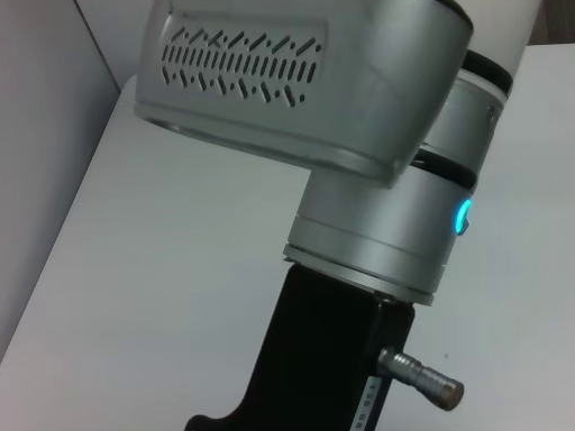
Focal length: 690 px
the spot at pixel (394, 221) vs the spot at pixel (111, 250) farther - the spot at pixel (111, 250)
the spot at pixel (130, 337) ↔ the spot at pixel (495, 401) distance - 29 cm
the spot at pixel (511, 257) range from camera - 55 cm
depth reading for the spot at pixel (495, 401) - 49 cm
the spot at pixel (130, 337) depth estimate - 58 cm
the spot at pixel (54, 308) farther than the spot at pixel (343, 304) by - 36 cm
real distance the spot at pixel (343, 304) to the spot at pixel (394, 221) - 4 cm
